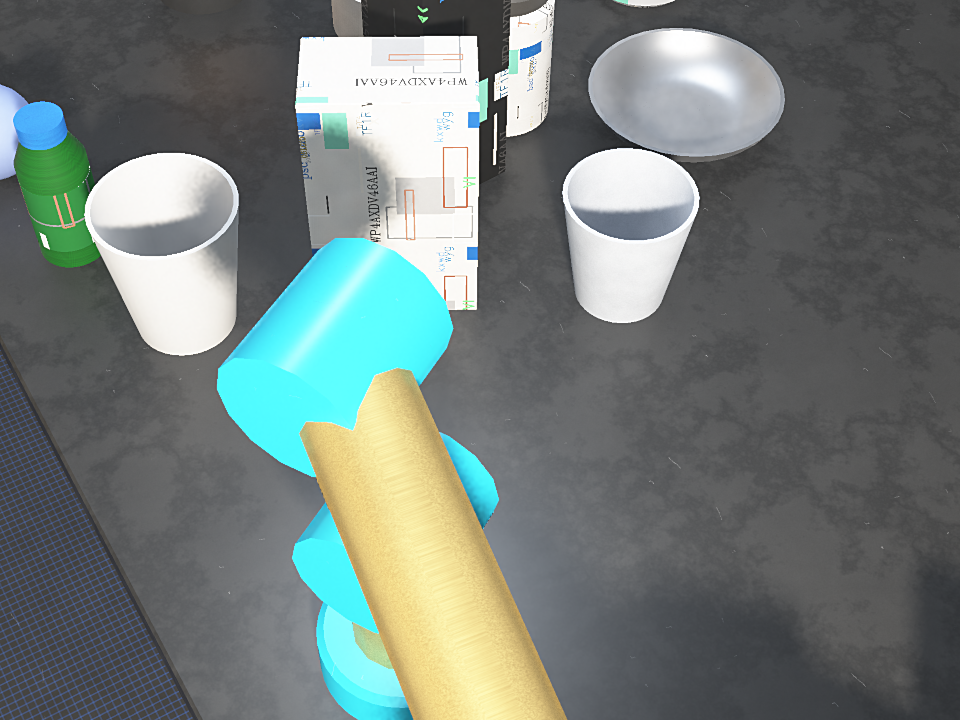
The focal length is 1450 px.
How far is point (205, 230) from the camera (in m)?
0.91
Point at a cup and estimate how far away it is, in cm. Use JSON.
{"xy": [626, 211], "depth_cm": 94.0}
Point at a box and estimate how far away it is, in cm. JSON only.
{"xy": [395, 150], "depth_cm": 82.9}
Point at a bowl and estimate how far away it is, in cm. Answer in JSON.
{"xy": [686, 94], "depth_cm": 107.0}
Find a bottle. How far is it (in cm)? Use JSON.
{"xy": [54, 184], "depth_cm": 90.1}
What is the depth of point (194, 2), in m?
1.12
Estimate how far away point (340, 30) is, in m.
1.10
